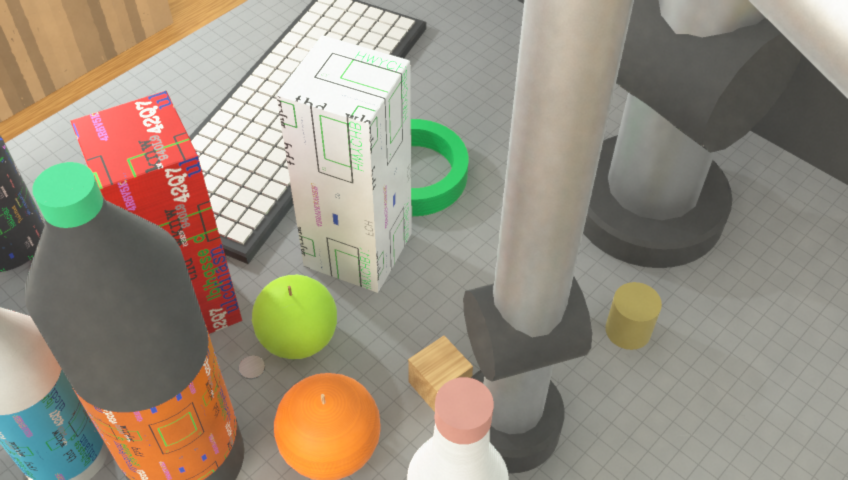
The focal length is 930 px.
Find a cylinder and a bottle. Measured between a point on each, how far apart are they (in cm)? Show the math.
Cylinder: pixel (633, 315), depth ≈ 73.5 cm
Bottle: pixel (129, 334), depth ≈ 49.7 cm
Difference across the image ≈ 32.4 cm
Depth difference = 73.5 - 49.7 = 23.8 cm
Straight-line distance = sqrt(difference across the image^2 + depth difference^2) = sqrt(32.4^2 + 23.8^2) = 40.2 cm
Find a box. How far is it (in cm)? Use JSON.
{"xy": [162, 190], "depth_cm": 62.9}
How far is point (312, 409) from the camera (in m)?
0.650
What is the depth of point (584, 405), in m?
0.733
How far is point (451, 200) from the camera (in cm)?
85.6
